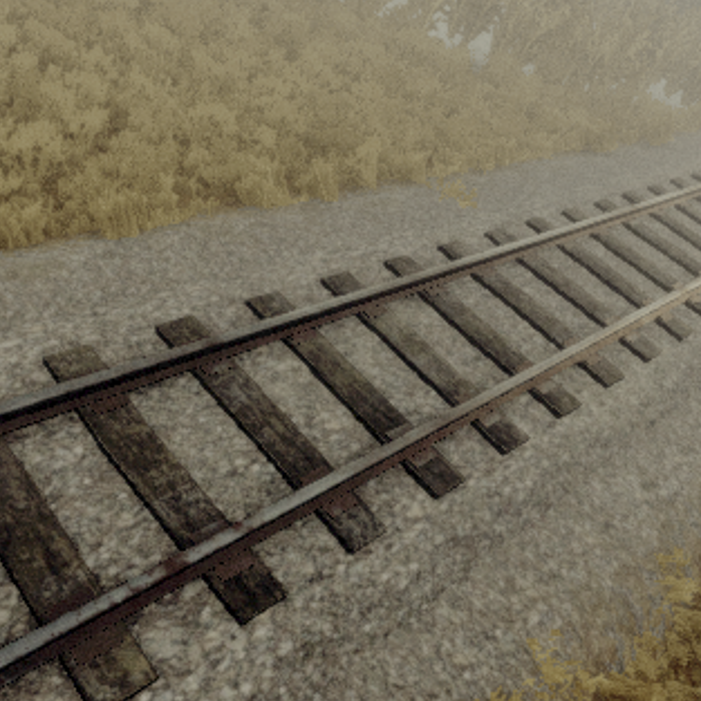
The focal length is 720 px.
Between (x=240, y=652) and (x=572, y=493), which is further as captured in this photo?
(x=572, y=493)

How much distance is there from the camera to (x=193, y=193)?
883cm

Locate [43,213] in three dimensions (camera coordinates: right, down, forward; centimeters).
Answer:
(-327, -144, 736)

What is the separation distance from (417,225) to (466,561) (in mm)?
5101

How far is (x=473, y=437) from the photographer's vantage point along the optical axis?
6559 mm

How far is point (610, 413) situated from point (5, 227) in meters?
6.34

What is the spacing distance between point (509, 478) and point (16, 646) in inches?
168

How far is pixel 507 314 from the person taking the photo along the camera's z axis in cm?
841

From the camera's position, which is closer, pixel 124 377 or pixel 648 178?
pixel 124 377

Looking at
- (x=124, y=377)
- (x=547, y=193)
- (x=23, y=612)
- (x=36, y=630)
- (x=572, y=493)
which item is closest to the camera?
(x=36, y=630)

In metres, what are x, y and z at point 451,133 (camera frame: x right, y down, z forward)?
(1.56, -3.52, 12.49)

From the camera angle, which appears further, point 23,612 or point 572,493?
point 572,493

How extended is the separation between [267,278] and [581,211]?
6.06 metres

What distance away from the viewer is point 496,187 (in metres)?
11.5

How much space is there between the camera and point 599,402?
7793 mm

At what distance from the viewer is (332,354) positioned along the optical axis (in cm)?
654

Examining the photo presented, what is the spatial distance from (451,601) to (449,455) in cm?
134

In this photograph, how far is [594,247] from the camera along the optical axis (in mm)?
10753

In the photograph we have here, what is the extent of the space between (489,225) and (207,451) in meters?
6.06

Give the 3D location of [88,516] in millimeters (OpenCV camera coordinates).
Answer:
(-1704, 1079, 4386)

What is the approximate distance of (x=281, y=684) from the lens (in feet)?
13.7

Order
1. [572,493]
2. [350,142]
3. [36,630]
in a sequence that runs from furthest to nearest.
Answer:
[350,142] > [572,493] > [36,630]

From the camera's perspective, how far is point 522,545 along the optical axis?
6.02 metres
